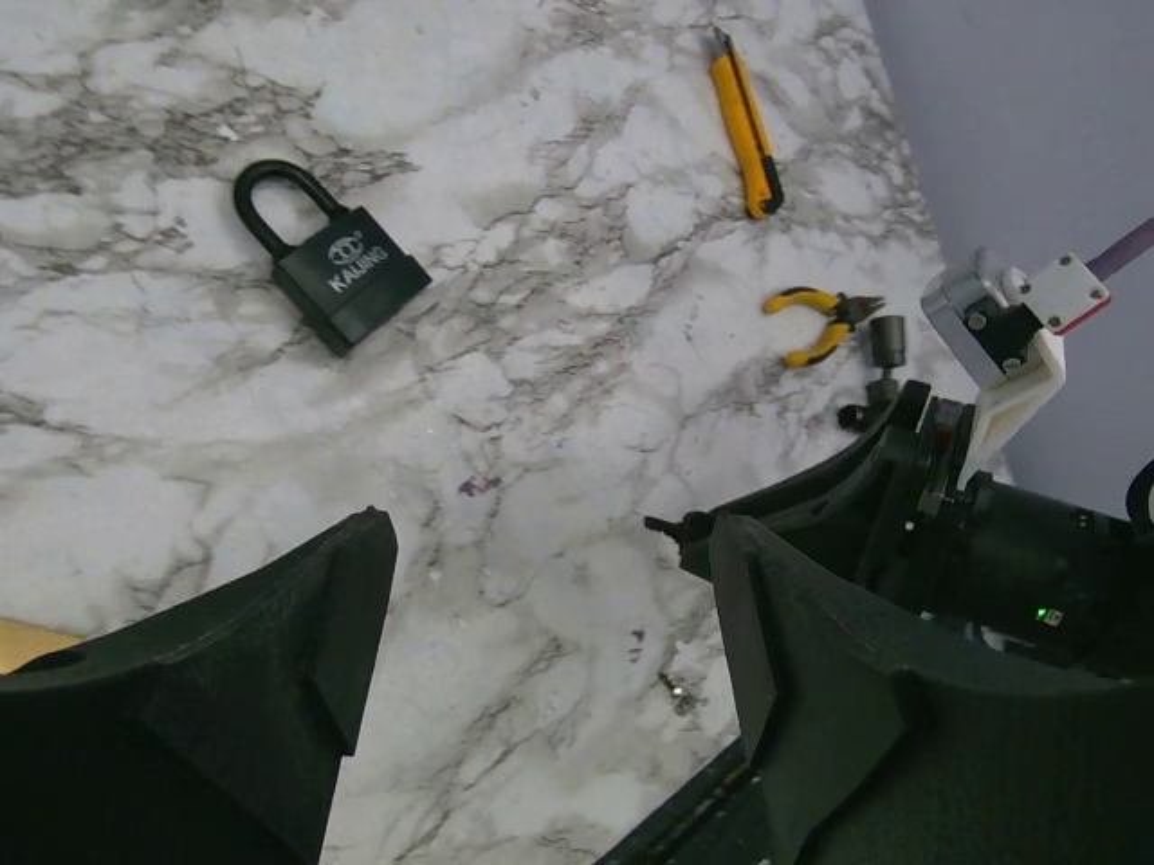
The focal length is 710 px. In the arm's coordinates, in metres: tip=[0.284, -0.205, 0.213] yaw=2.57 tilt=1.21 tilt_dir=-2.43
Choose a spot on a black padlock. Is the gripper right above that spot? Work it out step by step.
Black padlock: at (347, 278)
Where the gripper would land: (290, 571)
Error right in the image ≈ 0.003 m
Error up in the image ≈ 0.126 m
Image right, in the arm's axes = (cos(yaw), sin(yaw)) = (cos(2.57), sin(2.57)) = (-0.841, 0.541)
Image up, in the arm's axes = (-sin(yaw), cos(yaw)) = (-0.541, -0.841)
Move = error right × image right + error up × image up = 0.003 × (-0.841, 0.541) + 0.126 × (-0.541, -0.841) = (-0.071, -0.104) m
Target = tip + move = (0.284, -0.205) + (-0.071, -0.104) = (0.213, -0.309) m
Distance to move = √((-0.071)² + (-0.104)²) = 0.126 m
Lined up (within 0.02 m)? 0.126 ≥ 0.02, so no
